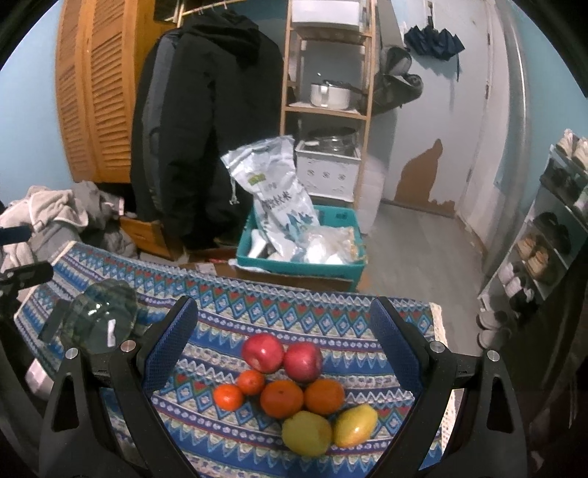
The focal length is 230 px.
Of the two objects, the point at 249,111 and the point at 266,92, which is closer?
the point at 249,111

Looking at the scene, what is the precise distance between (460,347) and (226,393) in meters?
0.97

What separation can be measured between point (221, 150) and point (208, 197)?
0.18 metres

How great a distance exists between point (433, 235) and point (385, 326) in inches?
60.59

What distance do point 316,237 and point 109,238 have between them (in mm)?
981

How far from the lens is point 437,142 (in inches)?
47.35

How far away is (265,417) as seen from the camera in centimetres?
28.1

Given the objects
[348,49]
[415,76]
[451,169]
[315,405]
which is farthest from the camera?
[451,169]

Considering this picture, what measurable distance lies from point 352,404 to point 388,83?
0.88 metres

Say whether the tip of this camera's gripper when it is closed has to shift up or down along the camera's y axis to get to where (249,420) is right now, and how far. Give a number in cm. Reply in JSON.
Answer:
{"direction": "down", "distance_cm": 25.7}

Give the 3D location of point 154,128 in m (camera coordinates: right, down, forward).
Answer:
(-0.395, -0.332, 0.548)

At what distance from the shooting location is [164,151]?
1.817 ft

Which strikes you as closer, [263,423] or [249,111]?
[263,423]

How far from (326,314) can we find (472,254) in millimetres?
1366

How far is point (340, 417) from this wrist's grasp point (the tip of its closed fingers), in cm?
27.4

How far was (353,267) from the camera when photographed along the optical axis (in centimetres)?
57.1

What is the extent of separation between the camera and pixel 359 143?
0.78m

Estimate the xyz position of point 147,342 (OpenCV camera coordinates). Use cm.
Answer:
(-5.3, 4.1, 6.9)

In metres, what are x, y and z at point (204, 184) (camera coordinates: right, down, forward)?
(-0.262, -0.173, 0.695)

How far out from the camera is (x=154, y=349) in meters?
0.07

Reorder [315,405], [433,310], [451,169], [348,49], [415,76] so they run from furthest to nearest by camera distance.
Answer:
[451,169]
[348,49]
[415,76]
[433,310]
[315,405]

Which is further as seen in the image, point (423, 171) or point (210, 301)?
point (423, 171)

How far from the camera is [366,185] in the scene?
1064 mm

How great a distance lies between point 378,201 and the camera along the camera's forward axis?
1.11m

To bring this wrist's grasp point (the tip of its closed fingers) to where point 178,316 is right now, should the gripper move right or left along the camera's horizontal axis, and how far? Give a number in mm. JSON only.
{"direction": "left", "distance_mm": 48}

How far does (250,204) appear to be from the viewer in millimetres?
726

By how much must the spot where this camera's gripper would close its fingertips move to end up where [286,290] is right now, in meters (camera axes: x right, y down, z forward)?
(0.004, 0.074, 0.344)
